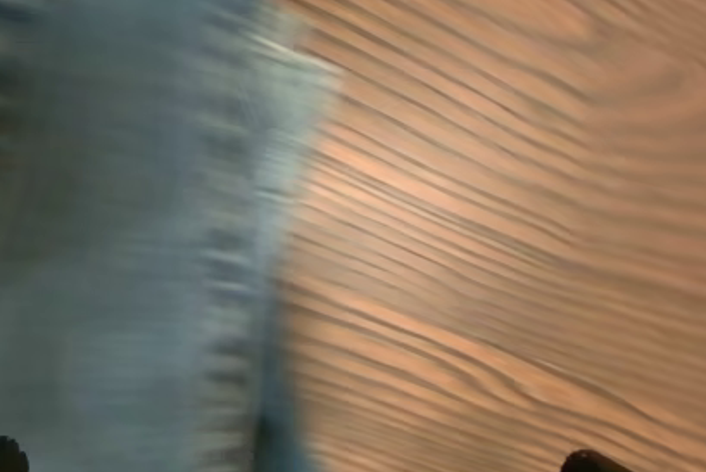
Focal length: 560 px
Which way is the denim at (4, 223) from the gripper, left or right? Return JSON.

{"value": "left"}

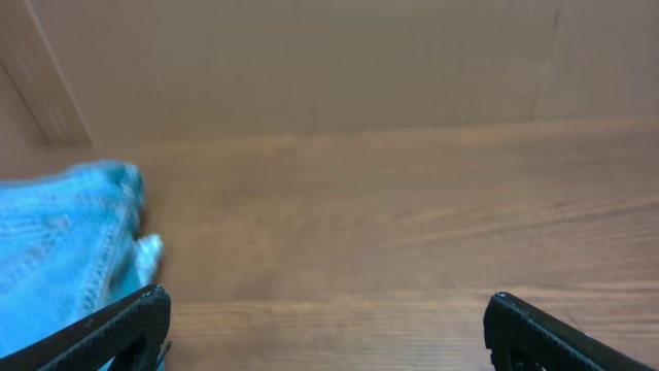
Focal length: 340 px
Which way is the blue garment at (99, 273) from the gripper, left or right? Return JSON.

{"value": "left"}

